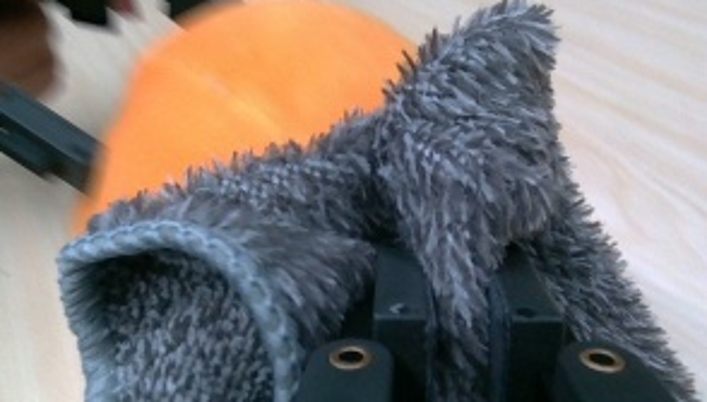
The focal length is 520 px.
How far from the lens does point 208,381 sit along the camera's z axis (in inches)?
3.47

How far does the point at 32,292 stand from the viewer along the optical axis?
229mm

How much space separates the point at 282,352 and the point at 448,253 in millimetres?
30

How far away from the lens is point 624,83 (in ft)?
0.759

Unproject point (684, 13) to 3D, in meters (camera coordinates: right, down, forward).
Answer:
(0.168, -0.095, 0.258)

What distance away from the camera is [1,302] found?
230 mm

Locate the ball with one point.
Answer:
(232, 80)

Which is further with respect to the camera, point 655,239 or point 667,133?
point 667,133

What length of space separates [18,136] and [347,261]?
4.70 inches

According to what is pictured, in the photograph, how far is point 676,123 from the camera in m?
0.206

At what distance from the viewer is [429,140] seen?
0.087 m

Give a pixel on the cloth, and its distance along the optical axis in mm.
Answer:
(342, 225), 96 mm

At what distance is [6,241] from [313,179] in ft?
0.747

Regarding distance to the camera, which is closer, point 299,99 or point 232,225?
point 232,225

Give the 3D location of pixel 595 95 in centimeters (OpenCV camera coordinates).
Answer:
(10.9, -4.7, 23.0)

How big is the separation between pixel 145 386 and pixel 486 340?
0.060 m

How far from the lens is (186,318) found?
0.303ft

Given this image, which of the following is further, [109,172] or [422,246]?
[109,172]

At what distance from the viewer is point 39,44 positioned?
0.207 meters
